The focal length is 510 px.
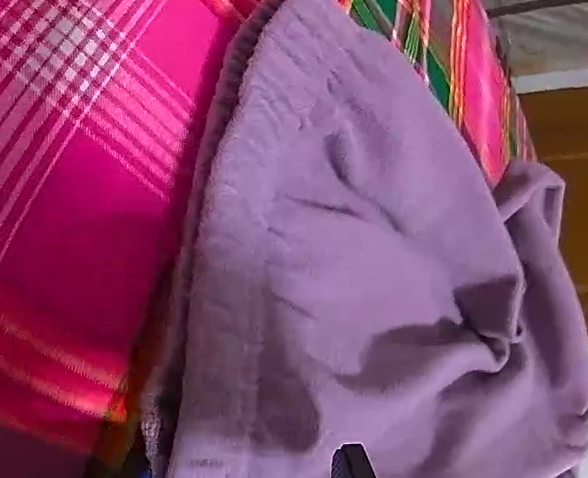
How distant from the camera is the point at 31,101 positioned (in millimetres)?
100

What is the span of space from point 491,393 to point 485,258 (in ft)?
0.225

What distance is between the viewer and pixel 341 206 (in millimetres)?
177

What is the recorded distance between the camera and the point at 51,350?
0.099 metres

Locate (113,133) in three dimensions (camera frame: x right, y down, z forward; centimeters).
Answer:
(-4.3, -2.7, 11.7)

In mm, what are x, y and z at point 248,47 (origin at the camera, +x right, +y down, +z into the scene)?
(-13, -60, 152)

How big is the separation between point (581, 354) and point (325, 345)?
0.207 metres

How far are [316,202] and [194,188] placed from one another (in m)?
0.047

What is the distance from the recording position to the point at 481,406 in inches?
9.00

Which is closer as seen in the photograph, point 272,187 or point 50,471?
point 50,471

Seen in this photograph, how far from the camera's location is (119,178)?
11.8 centimetres

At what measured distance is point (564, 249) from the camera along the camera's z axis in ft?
4.346

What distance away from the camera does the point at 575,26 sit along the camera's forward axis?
1.494m

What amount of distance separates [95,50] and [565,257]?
1.450 m

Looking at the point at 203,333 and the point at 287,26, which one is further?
the point at 287,26

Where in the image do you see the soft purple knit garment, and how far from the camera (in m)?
(364, 287), 0.182 m

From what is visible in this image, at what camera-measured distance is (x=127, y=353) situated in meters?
0.115

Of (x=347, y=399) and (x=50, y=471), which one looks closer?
(x=50, y=471)
